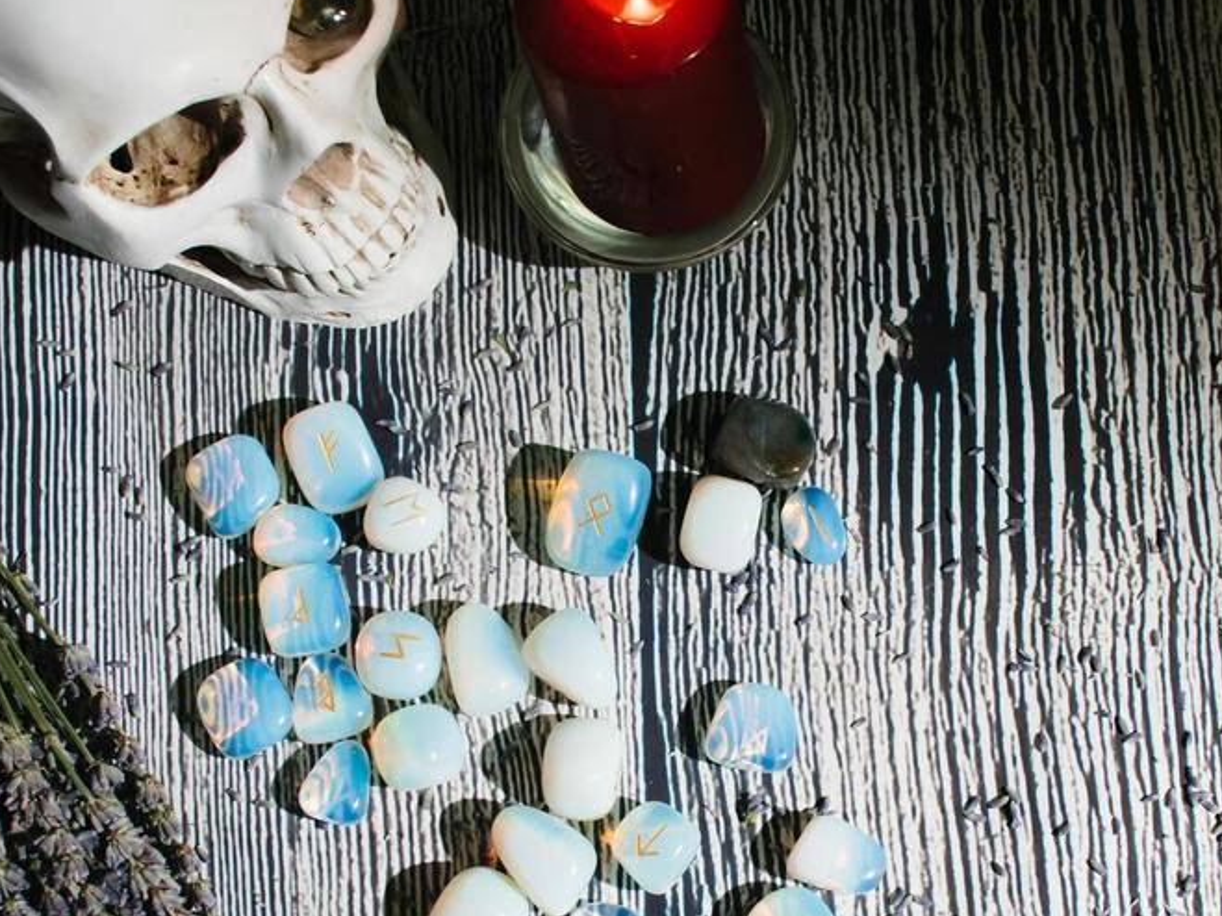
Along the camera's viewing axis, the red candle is 509 mm out.
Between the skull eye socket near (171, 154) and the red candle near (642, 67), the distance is 101 mm.
